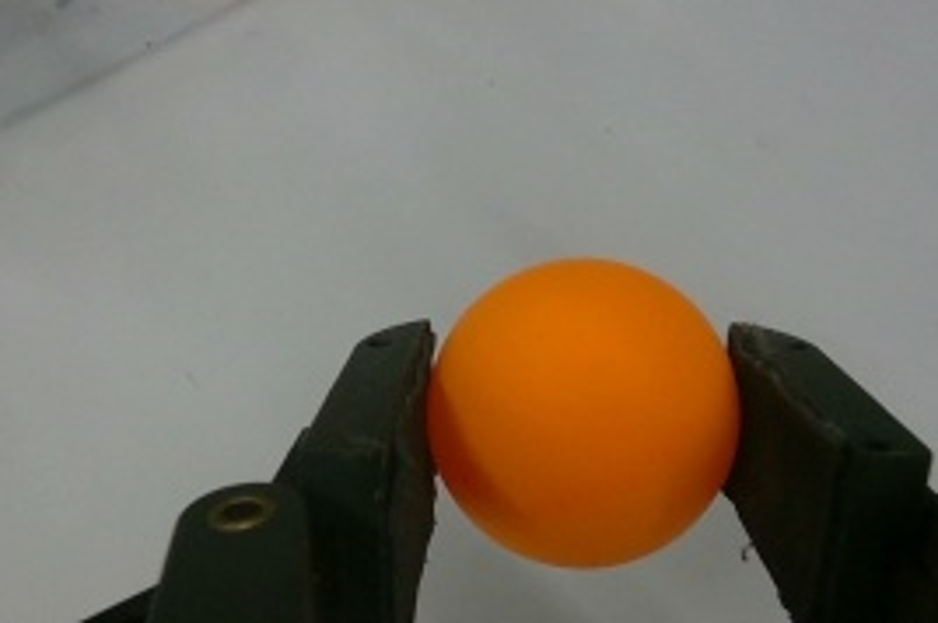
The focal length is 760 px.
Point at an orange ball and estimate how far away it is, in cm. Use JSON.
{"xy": [582, 414], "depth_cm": 7.8}
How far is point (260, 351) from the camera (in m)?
0.179
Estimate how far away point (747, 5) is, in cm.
23.4
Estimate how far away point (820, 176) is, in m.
0.205
